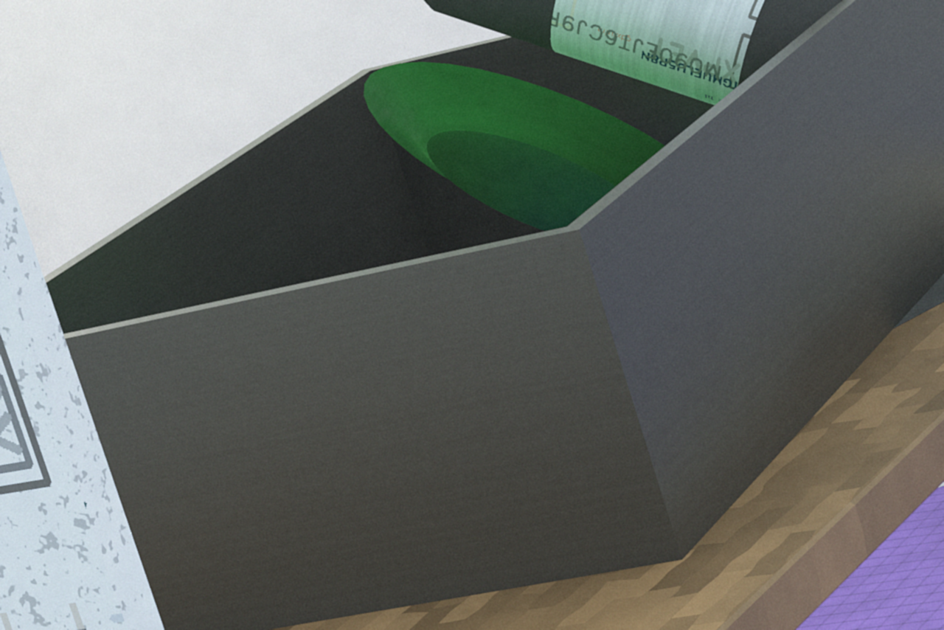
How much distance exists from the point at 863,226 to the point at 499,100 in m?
0.213

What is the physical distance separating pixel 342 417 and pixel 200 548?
0.115 metres

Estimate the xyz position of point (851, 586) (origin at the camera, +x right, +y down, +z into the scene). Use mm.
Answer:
(460, 329, 4927)

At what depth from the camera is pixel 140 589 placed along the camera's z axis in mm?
1463

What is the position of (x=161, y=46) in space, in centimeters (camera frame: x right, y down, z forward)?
(-38.0, -33.0, 498.9)

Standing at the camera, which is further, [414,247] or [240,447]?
[414,247]

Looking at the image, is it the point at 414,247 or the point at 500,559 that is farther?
the point at 414,247

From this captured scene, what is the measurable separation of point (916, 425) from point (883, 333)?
0.192 m

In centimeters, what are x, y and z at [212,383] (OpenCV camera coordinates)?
(-12.9, 3.4, 203.1)

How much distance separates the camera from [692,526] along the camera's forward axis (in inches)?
77.86

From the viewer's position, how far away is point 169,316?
6.656 feet

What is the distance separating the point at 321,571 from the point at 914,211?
0.474m

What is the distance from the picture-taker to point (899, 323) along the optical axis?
227.1 centimetres

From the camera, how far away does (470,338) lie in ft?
6.450

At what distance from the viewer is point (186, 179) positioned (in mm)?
5022

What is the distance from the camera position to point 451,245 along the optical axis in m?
2.629

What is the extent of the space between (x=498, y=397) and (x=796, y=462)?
18.1cm

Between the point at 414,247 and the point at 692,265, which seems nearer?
the point at 692,265

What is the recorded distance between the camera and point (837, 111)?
2248 millimetres

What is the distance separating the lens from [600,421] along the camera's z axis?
6.407ft

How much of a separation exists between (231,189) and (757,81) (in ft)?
1.325
